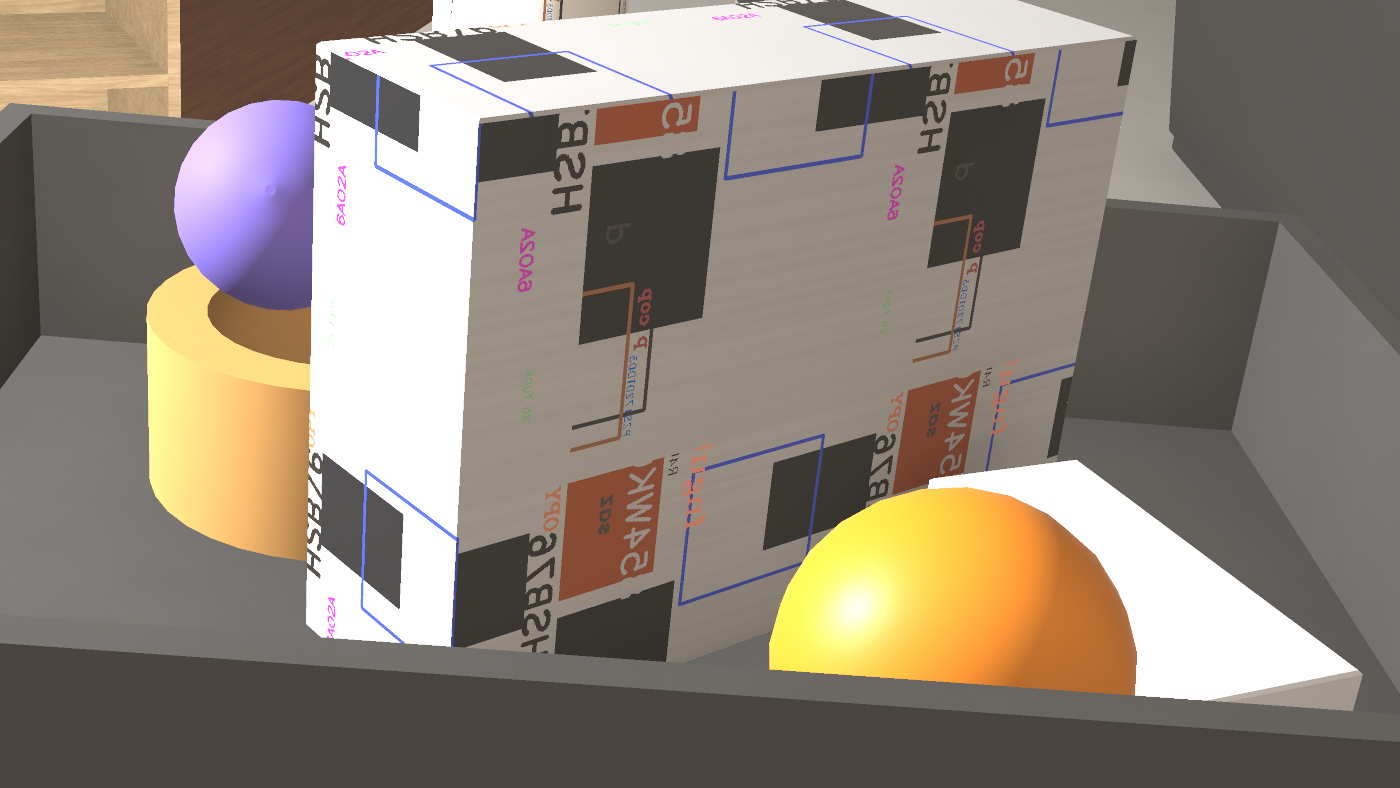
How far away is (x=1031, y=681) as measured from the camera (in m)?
0.373

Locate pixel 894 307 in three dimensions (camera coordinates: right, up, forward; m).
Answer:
(0.047, 0.021, 0.472)

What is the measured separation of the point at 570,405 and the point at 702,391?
0.038 meters

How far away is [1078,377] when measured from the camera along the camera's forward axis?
625 millimetres

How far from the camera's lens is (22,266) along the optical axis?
1.921ft

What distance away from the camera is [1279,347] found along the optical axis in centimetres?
59.6

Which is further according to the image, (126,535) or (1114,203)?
(1114,203)

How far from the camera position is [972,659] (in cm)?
37.2

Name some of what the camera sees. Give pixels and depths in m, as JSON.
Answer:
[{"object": "box", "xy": [681, 303], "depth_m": 0.424}]

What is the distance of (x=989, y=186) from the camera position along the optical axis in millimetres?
478

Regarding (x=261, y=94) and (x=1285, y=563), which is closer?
(x=1285, y=563)

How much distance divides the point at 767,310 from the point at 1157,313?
0.712ft

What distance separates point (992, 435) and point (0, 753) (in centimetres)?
27.7

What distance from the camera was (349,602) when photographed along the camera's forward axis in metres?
0.450

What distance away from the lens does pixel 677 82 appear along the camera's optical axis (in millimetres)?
410

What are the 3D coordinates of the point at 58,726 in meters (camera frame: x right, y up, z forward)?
(-0.108, -0.056, 0.328)

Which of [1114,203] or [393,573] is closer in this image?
[393,573]

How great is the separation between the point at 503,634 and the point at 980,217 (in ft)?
0.516
